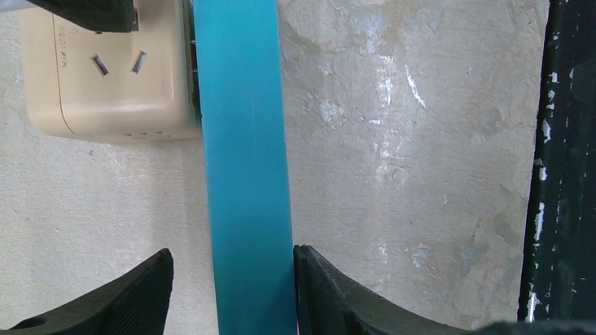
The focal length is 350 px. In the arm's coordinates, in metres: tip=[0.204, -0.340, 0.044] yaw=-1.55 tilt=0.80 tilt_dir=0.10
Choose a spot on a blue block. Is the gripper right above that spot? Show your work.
Blue block: at (237, 36)
Where the gripper would land: (237, 252)
Gap right in the picture ≈ 0.002 m
Gap up in the picture ≈ 0.081 m
Picture right, in the arm's axes = (cos(yaw), sin(yaw)) = (cos(-1.55), sin(-1.55)) = (0.021, -1.000)
Picture up, in the arm's axes = (-sin(yaw), cos(yaw)) = (1.000, 0.021)
Move = gap right · picture right + gap up · picture up = 0.002 · (0.021, -1.000) + 0.081 · (1.000, 0.021) = (0.081, 0.000) m
Goal = tip + move = (0.204, -0.340) + (0.081, 0.000) = (0.285, -0.340) m
Length of the move = √(0.081² + 0.000²) = 0.081 m
Lined up (within 0.02 m)? 0.081 ≥ 0.02, so no
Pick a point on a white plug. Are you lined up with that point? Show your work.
White plug: at (112, 90)
Where the gripper would land: (237, 252)
Gap right in the picture ≈ -0.040 m
Gap up in the picture ≈ 0.061 m
Picture right, in the arm's axes = (cos(yaw), sin(yaw)) = (cos(-1.55), sin(-1.55)) = (0.021, -1.000)
Picture up, in the arm's axes = (-sin(yaw), cos(yaw)) = (1.000, 0.021)
Move = gap right · picture right + gap up · picture up = -0.040 · (0.021, -1.000) + 0.061 · (1.000, 0.021) = (0.060, 0.041) m
Goal = tip + move = (0.204, -0.340) + (0.060, 0.041) = (0.264, -0.299) m
Length of the move = √(0.060² + 0.041²) = 0.073 m
Lined up (within 0.02 m)? 0.073 ≥ 0.02, so no
